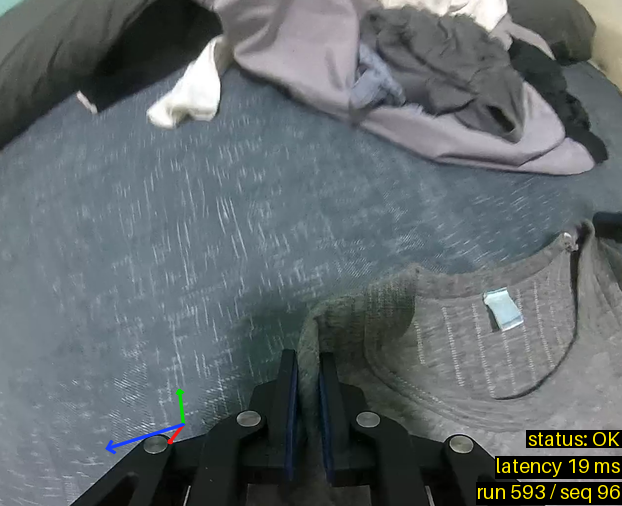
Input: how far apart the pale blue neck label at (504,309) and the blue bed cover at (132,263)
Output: Around 224 millimeters.
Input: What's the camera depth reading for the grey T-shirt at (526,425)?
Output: Around 114 millimeters.
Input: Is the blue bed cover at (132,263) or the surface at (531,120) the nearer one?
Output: The blue bed cover at (132,263).
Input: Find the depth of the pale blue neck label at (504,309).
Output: Around 147 millimeters.
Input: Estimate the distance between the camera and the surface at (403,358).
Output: Around 130 millimeters.
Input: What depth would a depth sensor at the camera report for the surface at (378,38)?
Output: Around 223 millimeters.
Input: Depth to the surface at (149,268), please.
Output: Around 164 millimeters.
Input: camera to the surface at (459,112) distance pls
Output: Around 237 millimeters.
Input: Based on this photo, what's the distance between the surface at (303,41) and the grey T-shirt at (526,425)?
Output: Around 348 millimeters.
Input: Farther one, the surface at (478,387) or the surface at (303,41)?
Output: The surface at (303,41).
